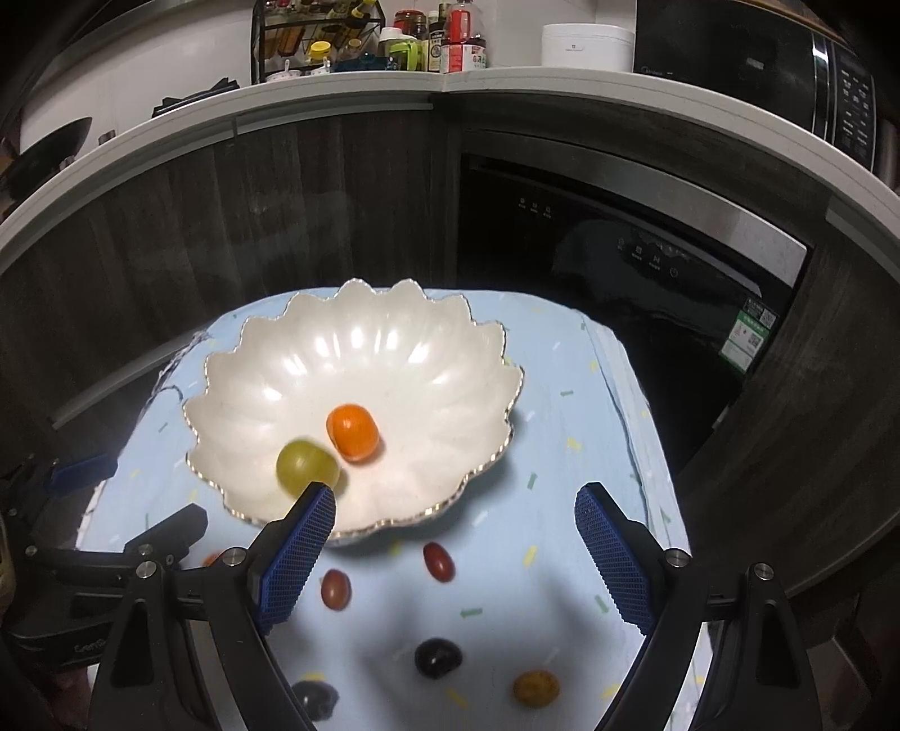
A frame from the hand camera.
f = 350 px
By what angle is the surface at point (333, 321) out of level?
46°
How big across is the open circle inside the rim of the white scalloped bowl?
26.9 centimeters
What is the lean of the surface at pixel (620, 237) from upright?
0°
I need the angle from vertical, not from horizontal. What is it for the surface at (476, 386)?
39°
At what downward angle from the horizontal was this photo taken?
41°
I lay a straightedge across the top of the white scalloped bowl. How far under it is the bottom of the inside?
6.1 centimeters
